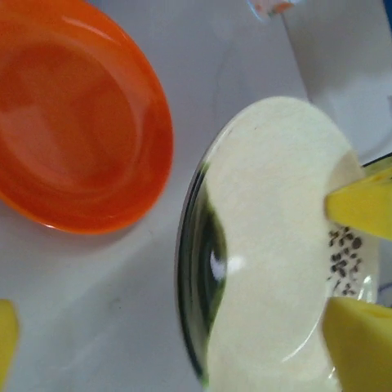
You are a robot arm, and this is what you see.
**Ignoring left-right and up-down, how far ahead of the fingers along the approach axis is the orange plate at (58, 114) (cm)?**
12.7 cm.

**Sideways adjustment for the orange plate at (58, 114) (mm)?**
67 mm to the left.

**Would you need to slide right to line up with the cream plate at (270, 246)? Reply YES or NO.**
YES.

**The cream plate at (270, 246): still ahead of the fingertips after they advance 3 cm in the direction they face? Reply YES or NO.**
YES.

